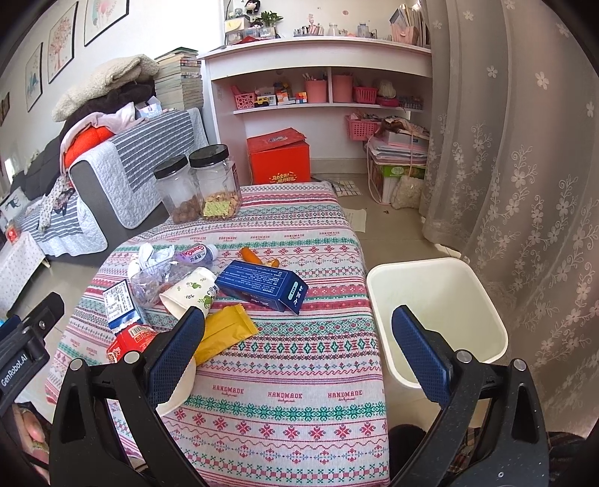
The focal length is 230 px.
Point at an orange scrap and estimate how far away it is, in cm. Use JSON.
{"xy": [249, 255], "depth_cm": 40.1}
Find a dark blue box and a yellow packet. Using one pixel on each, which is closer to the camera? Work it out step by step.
Dark blue box: at (264, 285), depth ≈ 32.1 cm
Yellow packet: at (221, 332), depth ≈ 29.1 cm
Comparison: 29.1 < 32.1
Closer to the camera: yellow packet
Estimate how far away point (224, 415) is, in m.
0.210
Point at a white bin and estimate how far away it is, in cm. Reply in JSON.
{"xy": [434, 318], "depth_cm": 43.5}
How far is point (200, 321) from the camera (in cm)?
10.1
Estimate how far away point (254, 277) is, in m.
0.333
